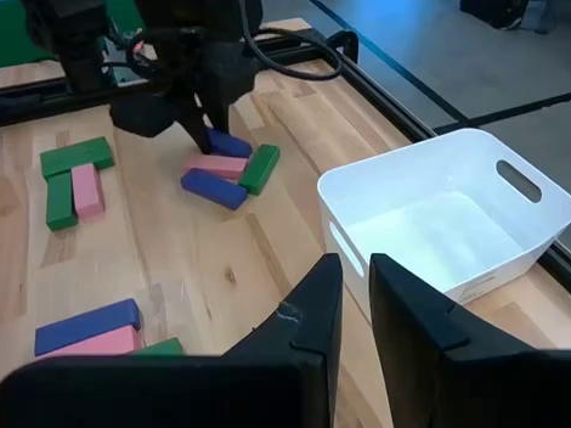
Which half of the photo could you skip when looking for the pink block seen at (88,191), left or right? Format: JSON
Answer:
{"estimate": "right"}
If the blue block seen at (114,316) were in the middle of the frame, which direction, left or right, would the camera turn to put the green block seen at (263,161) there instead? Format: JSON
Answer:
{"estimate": "right"}
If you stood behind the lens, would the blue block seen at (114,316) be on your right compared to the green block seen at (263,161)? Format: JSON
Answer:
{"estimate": "no"}
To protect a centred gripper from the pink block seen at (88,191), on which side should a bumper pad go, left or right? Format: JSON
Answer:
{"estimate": "left"}
